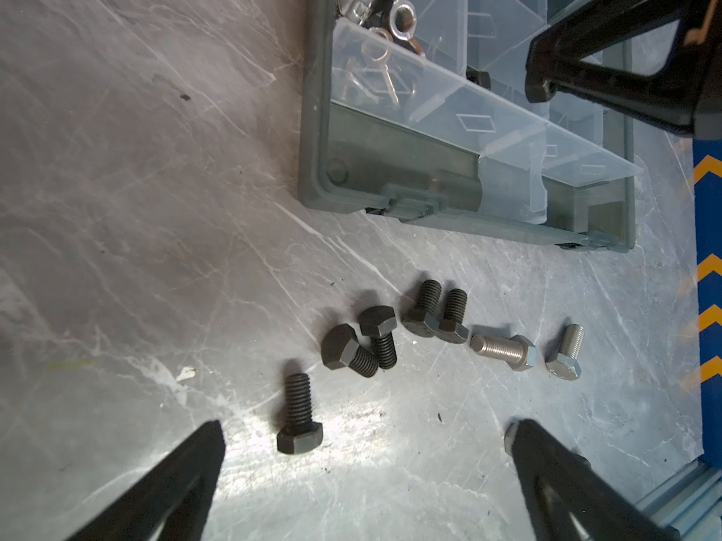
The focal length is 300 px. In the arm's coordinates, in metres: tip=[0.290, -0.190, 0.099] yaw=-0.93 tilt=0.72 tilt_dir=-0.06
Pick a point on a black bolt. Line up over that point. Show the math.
Black bolt: at (301, 436)
Going straight down, the gripper lands at: (295, 377)
Error right in the picture ≈ 0.001 m
Error up in the picture ≈ -0.024 m
Picture right, in the arm's axes = (cos(yaw), sin(yaw)) = (cos(-0.93), sin(-0.93)) = (0.598, -0.802)
Picture up, in the arm's axes = (-sin(yaw), cos(yaw)) = (0.802, 0.598)
Move = error right × picture right + error up × picture up = 0.001 × (0.598, -0.802) + (-0.024) × (0.802, 0.598) = (-0.019, -0.015) m
New position = tip + move = (0.290, -0.190) + (-0.019, -0.015) = (0.271, -0.205) m
Length of the move = √((-0.019)² + (-0.015)²) = 0.024 m
Lined up already (within 0.02 m)? 0.024 ≥ 0.02, so no
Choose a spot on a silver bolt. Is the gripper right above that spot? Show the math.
Silver bolt: at (563, 365)
Going straight down, the gripper lands at: (295, 377)
Error right in the picture ≈ 0.238 m
Error up in the picture ≈ -0.022 m (measured parallel to the ground, though from here the point appears above the landing spot)
Picture right, in the arm's axes = (cos(yaw), sin(yaw)) = (cos(-0.93), sin(-0.93)) = (0.598, -0.802)
Picture up, in the arm's axes = (-sin(yaw), cos(yaw)) = (0.802, 0.598)
Move = error right × picture right + error up × picture up = 0.238 × (0.598, -0.802) + (-0.022) × (0.802, 0.598) = (0.125, -0.204) m
New position = tip + move = (0.290, -0.190) + (0.125, -0.204) = (0.415, -0.394) m
Length of the move = √(0.125² + (-0.204)²) = 0.239 m
Lined up (within 0.02 m)? 0.239 ≥ 0.02, so no
